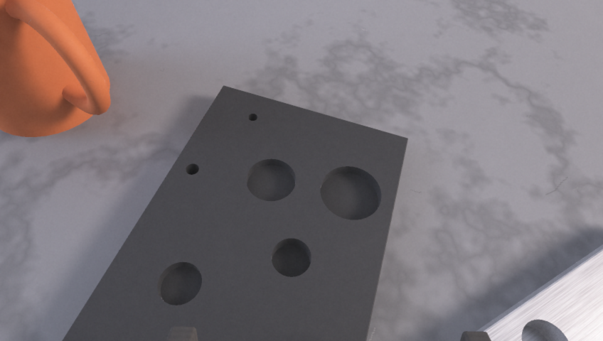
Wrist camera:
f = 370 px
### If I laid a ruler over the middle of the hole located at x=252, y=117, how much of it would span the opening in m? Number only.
0.005

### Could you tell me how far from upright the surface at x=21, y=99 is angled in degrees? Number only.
0

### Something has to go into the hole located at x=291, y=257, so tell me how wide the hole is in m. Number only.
0.018

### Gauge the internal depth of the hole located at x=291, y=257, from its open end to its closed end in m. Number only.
0.008

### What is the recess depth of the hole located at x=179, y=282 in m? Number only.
0.005

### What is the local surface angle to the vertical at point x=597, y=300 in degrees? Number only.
90

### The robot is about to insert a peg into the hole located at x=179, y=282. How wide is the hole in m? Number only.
0.018

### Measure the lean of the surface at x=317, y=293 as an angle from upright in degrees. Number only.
90

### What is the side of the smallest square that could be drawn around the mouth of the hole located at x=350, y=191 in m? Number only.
0.031

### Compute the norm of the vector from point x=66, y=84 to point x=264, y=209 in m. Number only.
0.124

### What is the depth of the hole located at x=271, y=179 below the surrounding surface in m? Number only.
0.006

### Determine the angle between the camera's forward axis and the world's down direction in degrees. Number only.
33

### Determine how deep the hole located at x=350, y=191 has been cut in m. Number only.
0.007

